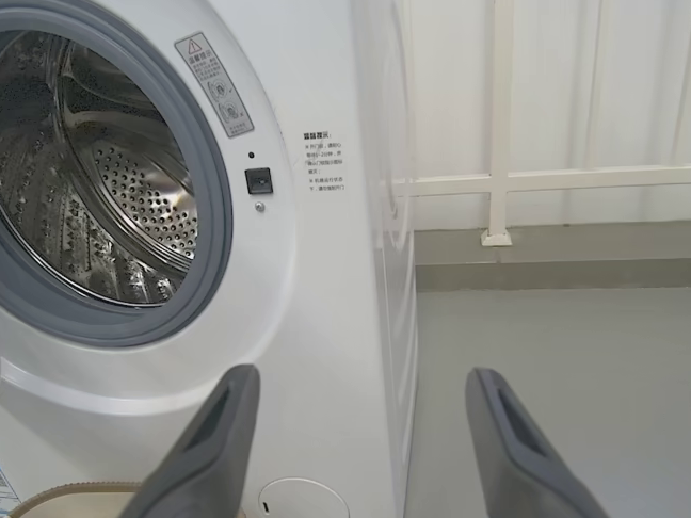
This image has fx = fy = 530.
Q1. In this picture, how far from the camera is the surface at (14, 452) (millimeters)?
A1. 617mm

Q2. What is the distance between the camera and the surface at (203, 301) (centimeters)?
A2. 50.3cm

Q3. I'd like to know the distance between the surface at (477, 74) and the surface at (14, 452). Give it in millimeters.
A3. 1004mm

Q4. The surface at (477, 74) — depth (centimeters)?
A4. 107.3cm

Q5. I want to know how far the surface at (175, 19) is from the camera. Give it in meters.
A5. 0.398m

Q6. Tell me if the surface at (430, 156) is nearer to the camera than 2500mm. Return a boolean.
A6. true

